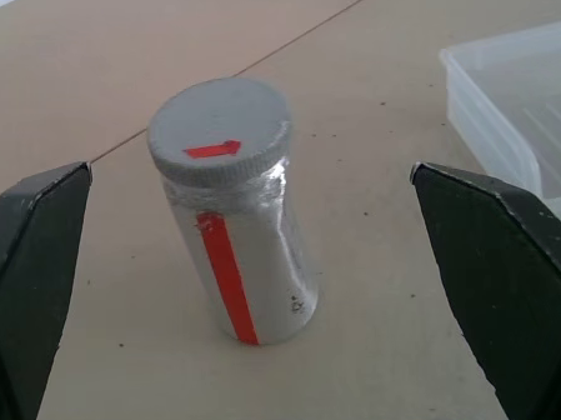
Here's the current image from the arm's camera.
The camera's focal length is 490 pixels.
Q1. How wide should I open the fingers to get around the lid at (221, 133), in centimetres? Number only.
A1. 4.6

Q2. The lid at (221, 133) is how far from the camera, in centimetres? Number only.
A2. 15.8

